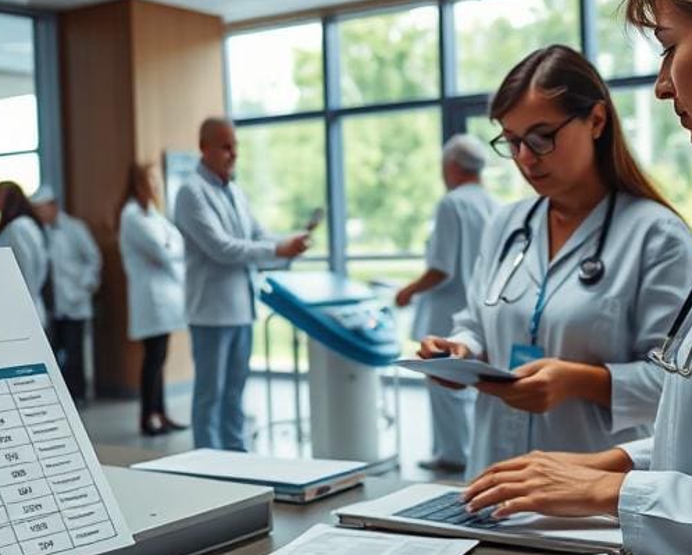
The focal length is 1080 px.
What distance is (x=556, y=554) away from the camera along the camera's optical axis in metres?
1.17

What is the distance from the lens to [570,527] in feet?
4.02

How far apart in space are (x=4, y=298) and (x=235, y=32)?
7.30m

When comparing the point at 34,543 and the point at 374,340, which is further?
the point at 374,340

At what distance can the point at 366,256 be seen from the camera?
7790 mm

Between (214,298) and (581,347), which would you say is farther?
(214,298)

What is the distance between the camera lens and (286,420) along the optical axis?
5.72 metres

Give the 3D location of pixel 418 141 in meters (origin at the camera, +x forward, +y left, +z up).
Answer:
(7.52, -0.49, 0.93)

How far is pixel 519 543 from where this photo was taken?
118cm

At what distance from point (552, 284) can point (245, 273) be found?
2.89 metres

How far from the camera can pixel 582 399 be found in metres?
1.85

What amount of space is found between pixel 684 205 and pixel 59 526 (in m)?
6.21

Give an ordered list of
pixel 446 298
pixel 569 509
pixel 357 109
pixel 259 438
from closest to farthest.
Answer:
pixel 569 509 → pixel 446 298 → pixel 259 438 → pixel 357 109

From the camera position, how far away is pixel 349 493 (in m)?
1.52

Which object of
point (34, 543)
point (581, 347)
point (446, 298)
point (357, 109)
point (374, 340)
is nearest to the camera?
point (34, 543)

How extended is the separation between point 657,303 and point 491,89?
5.39 meters

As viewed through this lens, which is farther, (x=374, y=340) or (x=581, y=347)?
(x=374, y=340)

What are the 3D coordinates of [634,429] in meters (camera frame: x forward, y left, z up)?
(1.95, -0.51, -0.27)

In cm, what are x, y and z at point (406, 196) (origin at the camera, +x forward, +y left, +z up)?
(760, -41, 56)

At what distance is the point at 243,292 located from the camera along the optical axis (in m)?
4.73

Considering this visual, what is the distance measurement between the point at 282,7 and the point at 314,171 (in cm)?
117

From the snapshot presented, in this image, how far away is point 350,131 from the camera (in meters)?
7.76

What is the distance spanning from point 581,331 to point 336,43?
6.17 m
